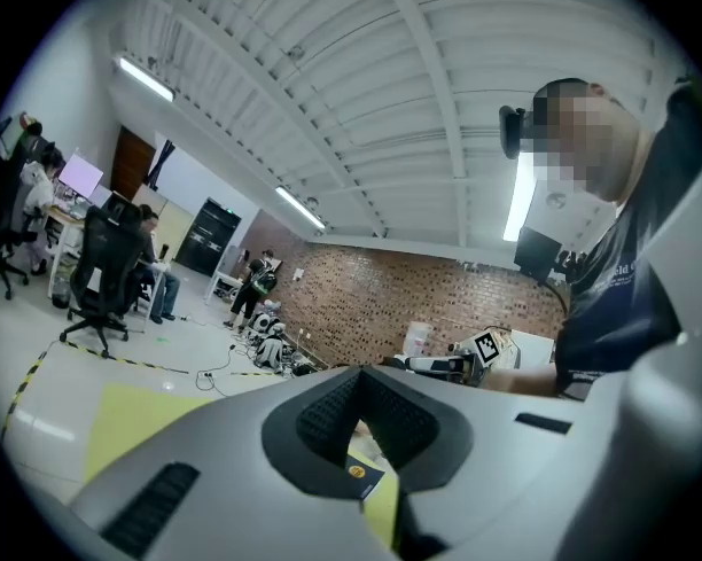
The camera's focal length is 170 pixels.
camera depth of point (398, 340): 8 ft
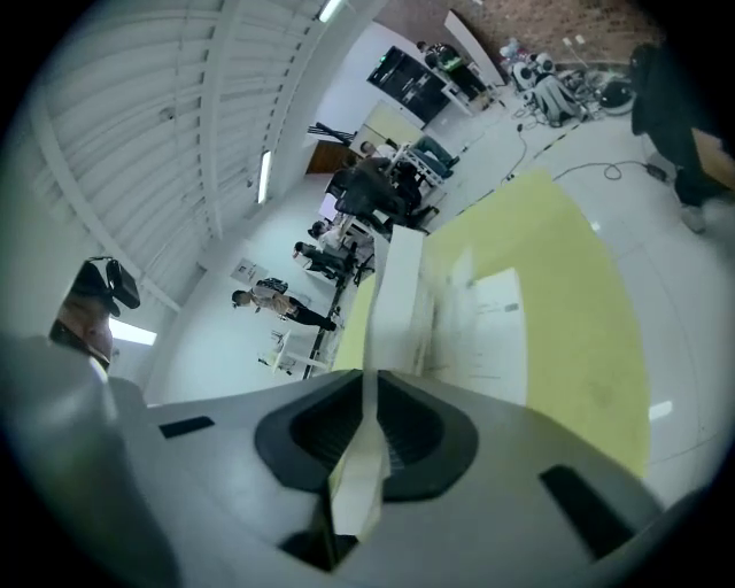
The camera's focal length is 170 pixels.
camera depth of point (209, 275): 9 ft
